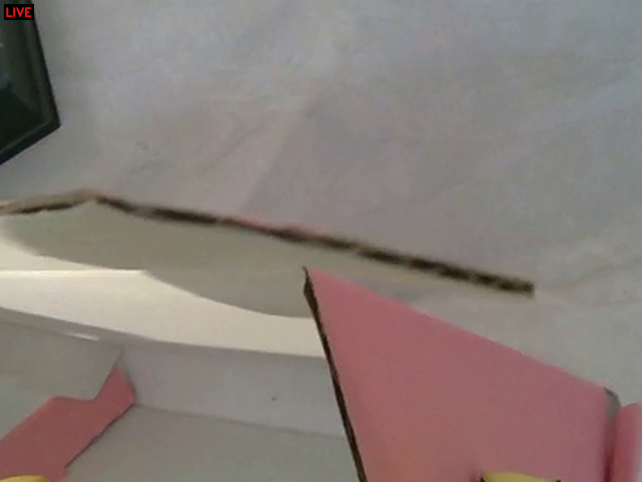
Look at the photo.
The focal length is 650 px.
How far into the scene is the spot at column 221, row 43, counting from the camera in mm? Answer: 350 millimetres.
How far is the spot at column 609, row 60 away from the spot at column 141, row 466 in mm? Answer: The distance is about 256 millimetres.
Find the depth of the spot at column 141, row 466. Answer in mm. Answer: 267 millimetres or so.
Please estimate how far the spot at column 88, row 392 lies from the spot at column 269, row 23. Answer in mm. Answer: Best guess: 209 millimetres.
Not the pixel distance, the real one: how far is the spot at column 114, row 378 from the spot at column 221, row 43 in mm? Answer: approx 187 millimetres
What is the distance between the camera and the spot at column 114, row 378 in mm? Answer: It's about 274 millimetres away.
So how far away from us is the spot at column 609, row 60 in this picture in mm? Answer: Maybe 276 millimetres.
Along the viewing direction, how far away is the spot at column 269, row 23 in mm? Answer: Looks like 345 millimetres.
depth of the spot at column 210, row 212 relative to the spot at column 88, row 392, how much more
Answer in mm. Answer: The spot at column 210, row 212 is 48 millimetres farther back.
